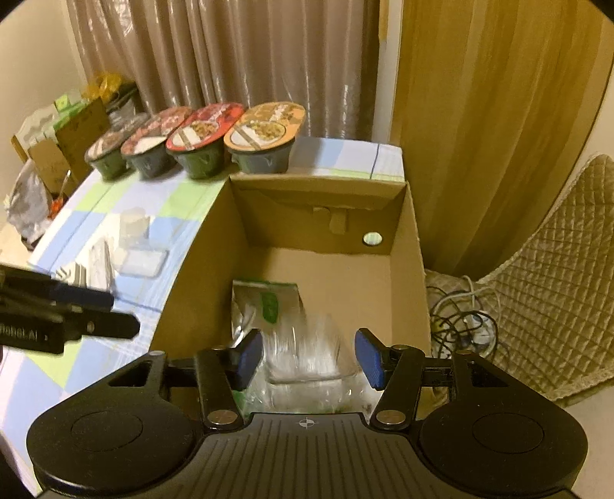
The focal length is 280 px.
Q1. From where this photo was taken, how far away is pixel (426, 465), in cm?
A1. I'd say 3.8 centimeters.

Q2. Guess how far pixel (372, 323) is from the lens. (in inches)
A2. It's 13.2 inches away.

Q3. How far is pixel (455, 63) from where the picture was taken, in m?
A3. Close to 0.380 meters.

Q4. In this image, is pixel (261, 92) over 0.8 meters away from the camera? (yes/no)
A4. Yes.

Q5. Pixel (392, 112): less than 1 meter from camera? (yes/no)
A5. Yes.

